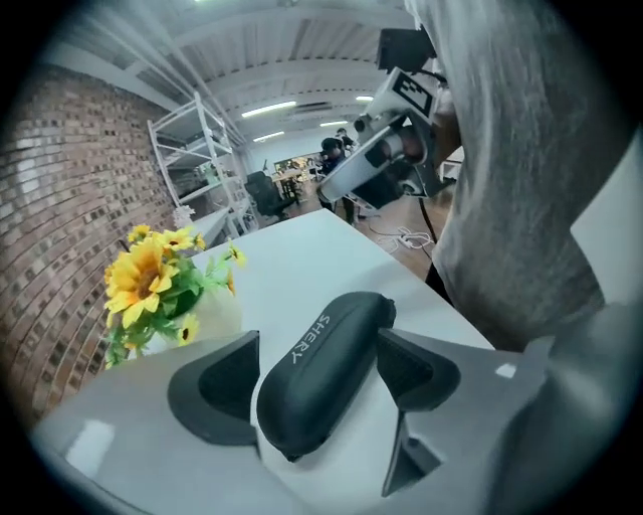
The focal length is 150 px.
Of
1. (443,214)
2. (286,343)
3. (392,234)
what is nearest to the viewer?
(286,343)

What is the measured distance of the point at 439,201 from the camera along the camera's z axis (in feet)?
7.781

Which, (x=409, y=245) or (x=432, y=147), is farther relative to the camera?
(x=409, y=245)

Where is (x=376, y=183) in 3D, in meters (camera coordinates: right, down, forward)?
(0.071, -0.094, 0.178)

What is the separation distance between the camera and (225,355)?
4.9cm

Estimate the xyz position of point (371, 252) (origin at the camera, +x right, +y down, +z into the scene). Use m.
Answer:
(0.096, -0.007, 0.283)

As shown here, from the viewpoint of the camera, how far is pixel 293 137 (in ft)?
13.393

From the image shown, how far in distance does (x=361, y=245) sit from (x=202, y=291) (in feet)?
0.915

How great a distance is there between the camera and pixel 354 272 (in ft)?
0.826

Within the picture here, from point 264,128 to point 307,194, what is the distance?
2719mm

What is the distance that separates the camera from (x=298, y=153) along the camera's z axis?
14.253ft

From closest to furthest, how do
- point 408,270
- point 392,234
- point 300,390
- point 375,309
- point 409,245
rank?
point 300,390 → point 375,309 → point 408,270 → point 409,245 → point 392,234

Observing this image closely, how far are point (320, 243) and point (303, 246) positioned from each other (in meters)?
0.041

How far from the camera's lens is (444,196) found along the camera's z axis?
2.528 meters

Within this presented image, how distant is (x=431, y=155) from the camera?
0.131 metres

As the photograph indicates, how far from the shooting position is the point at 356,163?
13.3cm

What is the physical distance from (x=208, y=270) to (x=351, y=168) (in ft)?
0.615

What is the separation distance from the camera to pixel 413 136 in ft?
0.407

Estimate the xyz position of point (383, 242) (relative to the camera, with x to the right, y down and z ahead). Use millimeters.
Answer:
(714, -156, 1668)

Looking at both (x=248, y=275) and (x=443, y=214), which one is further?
(x=443, y=214)

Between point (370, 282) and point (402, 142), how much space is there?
7.48 inches

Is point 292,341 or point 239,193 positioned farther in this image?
point 239,193

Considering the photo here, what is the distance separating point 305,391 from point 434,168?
9.75 inches
